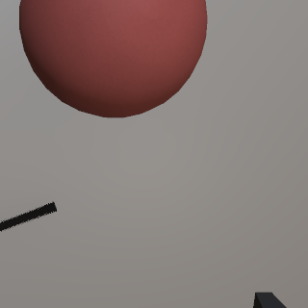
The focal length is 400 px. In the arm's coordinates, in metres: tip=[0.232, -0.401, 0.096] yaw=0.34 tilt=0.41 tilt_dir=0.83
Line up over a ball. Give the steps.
Ball: at (112, 39)
Where the gripper would land: (42, 222)
Offset right in the picture ≈ 0.013 m
Offset up in the picture ≈ 0.076 m
Picture right, in the arm's axes = (cos(yaw), sin(yaw)) = (cos(0.34), sin(0.34)) = (0.943, 0.333)
Picture up, in the arm's axes = (-sin(yaw), cos(yaw)) = (-0.333, 0.943)
Move = offset right × picture right + offset up × picture up = 0.013 × (0.943, 0.333) + 0.076 × (-0.333, 0.943) = (-0.013, 0.076) m
New position = tip + move = (0.232, -0.401) + (-0.013, 0.076) = (0.219, -0.325) m
Length of the move = √((-0.013)² + 0.076²) = 0.077 m
Already lined up (within 0.02 m)? 0.077 ≥ 0.02, so no
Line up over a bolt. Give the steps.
Bolt: at (8, 223)
Where the gripper would land: (42, 222)
Offset right in the picture ≈ -0.014 m
Offset up in the picture ≈ 0.004 m
Picture right, in the arm's axes = (cos(yaw), sin(yaw)) = (cos(0.34), sin(0.34)) = (0.943, 0.333)
Picture up, in the arm's axes = (-sin(yaw), cos(yaw)) = (-0.333, 0.943)
Move = offset right × picture right + offset up × picture up = -0.014 × (0.943, 0.333) + 0.004 × (-0.333, 0.943) = (-0.015, -0.001) m
New position = tip + move = (0.232, -0.401) + (-0.015, -0.001) = (0.217, -0.402) m
Length of the move = √((-0.015)² + (-0.001)²) = 0.015 m
Already lined up (within 0.02 m)? 0.015 < 0.02, so yes
